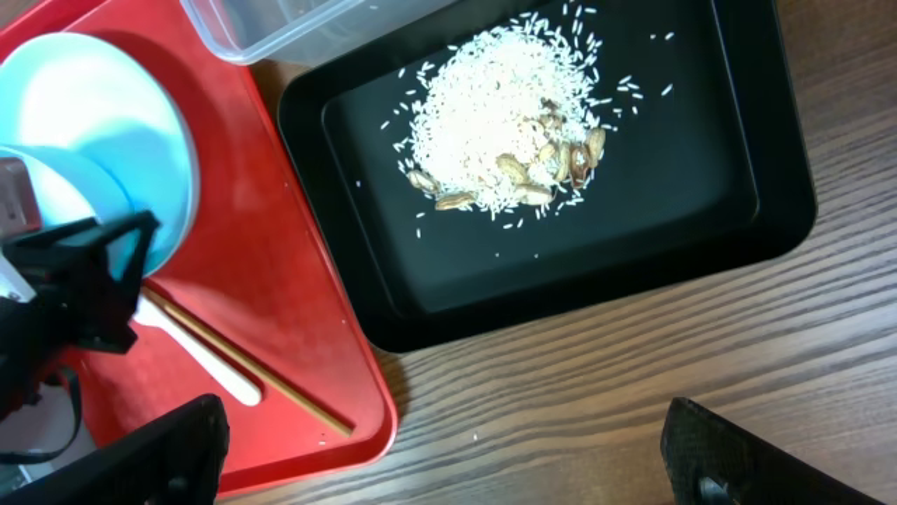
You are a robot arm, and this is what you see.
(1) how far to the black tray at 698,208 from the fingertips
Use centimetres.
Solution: 24.8
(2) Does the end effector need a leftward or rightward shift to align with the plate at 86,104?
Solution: left
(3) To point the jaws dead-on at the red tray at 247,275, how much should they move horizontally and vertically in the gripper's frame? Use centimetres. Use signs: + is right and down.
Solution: (-15.6, 9.3)
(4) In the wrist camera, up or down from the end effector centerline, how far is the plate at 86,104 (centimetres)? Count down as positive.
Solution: -3.1
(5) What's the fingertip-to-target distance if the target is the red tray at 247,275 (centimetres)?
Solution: 30.2
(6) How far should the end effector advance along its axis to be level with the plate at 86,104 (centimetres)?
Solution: 28.4
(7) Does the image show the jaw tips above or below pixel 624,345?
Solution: below
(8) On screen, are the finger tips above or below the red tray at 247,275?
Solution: below
